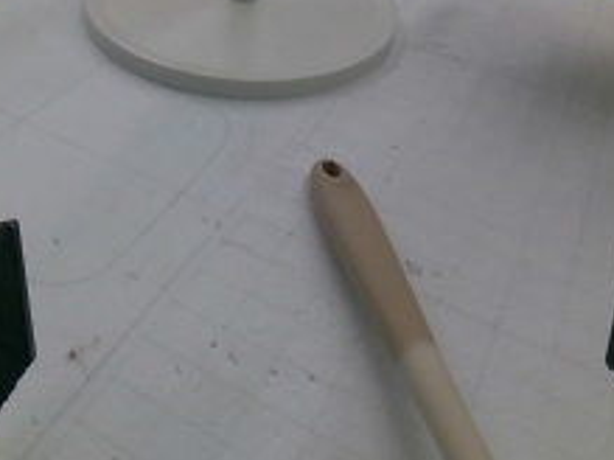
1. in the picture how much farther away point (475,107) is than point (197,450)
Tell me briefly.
About 0.162m.
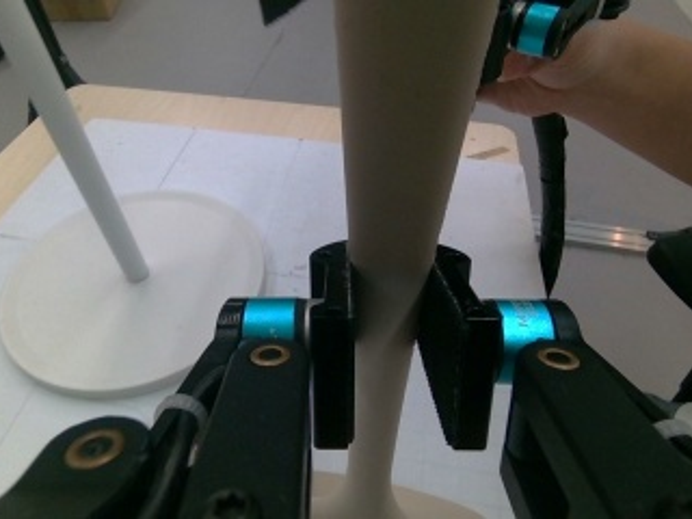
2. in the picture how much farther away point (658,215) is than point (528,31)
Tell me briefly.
About 1.237m.
